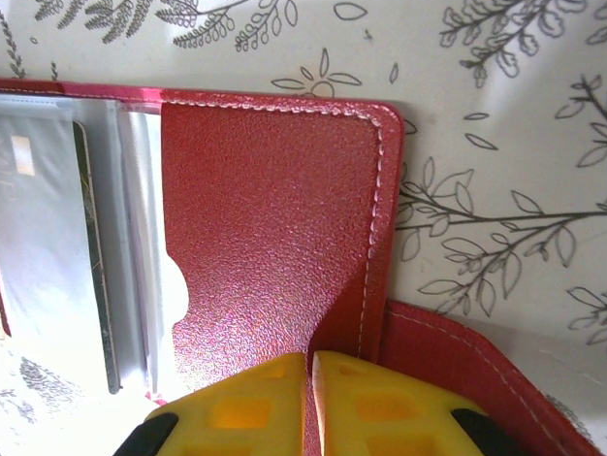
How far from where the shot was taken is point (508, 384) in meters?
0.069

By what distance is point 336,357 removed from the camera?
0.085 m

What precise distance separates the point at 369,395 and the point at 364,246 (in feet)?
0.094

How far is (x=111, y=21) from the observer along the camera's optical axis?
0.098 m

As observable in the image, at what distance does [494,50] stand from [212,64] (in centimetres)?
5.9

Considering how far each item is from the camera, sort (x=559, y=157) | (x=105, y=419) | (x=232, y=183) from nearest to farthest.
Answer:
1. (x=559, y=157)
2. (x=232, y=183)
3. (x=105, y=419)

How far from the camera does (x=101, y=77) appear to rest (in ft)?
0.345

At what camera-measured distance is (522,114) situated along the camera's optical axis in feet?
0.203

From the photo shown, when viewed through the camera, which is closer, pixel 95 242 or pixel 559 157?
pixel 559 157

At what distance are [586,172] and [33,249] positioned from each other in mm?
148

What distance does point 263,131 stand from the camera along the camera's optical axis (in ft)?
0.271

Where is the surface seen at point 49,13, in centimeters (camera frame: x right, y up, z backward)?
(-7.3, 6.1, -10.8)

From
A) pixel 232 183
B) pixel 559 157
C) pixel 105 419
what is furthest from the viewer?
pixel 105 419

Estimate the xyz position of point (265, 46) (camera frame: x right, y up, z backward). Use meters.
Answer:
(-0.008, 0.039, -0.080)

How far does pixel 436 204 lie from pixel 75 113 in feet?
0.300

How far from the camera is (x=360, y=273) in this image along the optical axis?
0.081 metres

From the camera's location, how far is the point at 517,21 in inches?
2.31

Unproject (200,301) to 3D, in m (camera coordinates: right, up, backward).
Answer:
(-0.029, -0.020, -0.105)

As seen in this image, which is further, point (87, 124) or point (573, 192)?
point (87, 124)

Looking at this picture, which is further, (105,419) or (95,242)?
(105,419)

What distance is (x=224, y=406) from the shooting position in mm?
69

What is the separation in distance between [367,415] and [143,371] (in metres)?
0.088

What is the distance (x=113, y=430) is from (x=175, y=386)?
0.062m
